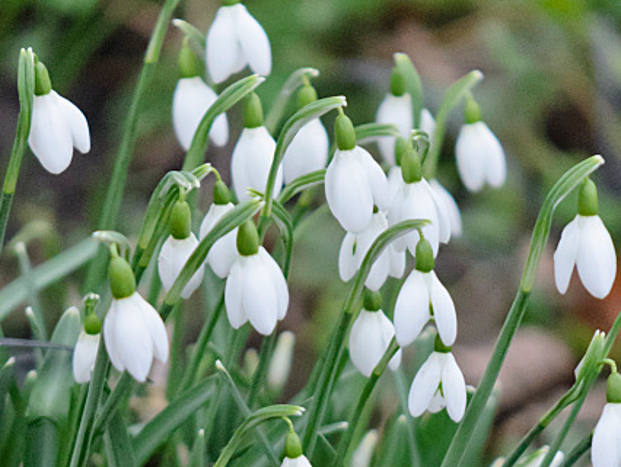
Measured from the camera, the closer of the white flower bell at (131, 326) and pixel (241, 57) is the white flower bell at (131, 326).
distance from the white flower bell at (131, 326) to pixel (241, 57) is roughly 90 mm
